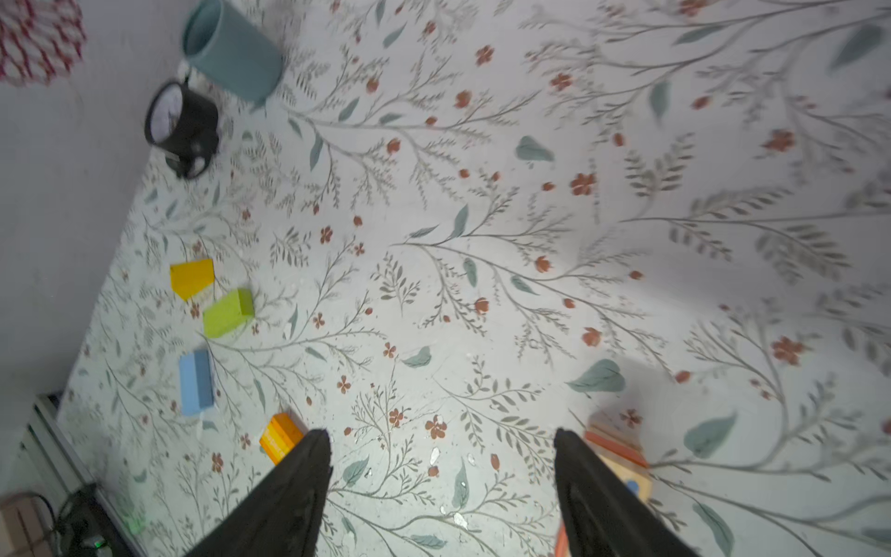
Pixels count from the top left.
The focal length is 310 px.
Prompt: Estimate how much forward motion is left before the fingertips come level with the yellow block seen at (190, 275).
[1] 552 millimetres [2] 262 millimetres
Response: 2

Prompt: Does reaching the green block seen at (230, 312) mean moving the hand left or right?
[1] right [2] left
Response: 2

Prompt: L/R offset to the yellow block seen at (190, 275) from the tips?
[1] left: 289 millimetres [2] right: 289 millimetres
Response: 1

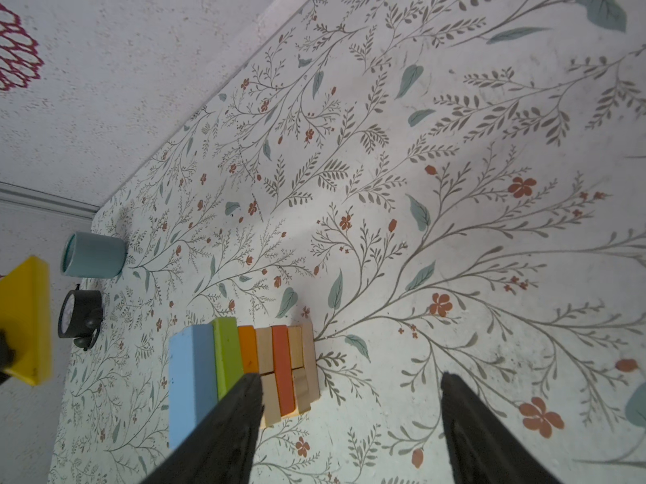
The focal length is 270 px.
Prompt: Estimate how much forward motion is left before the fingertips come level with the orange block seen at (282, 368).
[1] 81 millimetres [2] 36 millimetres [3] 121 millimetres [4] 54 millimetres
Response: 1

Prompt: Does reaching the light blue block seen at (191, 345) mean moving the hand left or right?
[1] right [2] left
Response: 2

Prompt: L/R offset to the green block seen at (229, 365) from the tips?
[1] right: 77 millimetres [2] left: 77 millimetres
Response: 2

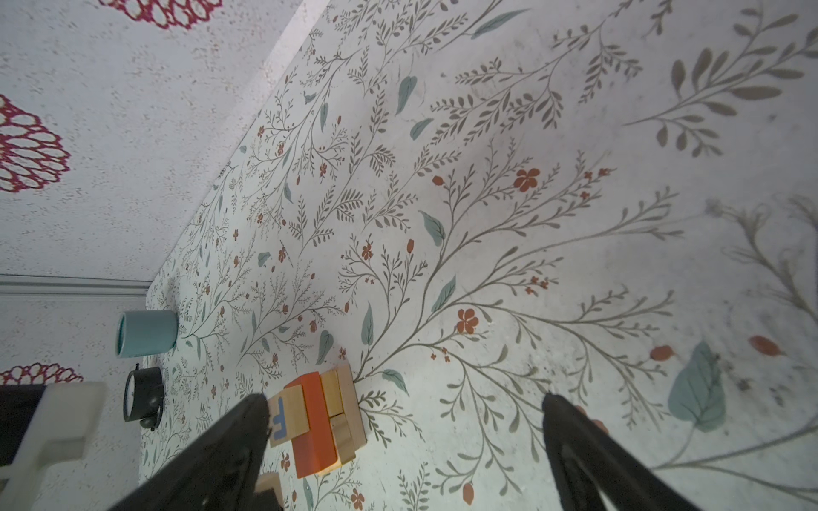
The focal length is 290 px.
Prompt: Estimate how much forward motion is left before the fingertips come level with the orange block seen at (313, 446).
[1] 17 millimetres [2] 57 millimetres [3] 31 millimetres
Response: 2

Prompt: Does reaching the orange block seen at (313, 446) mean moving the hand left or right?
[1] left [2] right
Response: 1

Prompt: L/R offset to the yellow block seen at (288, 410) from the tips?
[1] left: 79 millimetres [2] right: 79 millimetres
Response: 1

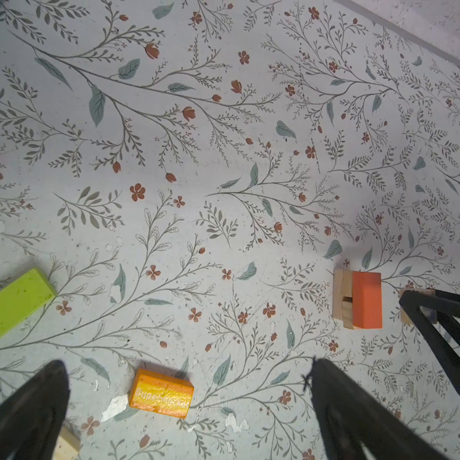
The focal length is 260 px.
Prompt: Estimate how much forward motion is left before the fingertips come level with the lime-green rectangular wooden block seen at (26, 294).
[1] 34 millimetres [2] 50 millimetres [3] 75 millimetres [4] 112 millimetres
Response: 4

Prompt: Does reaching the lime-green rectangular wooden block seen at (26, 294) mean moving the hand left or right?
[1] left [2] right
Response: 1

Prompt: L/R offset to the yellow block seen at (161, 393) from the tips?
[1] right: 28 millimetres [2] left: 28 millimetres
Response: 2

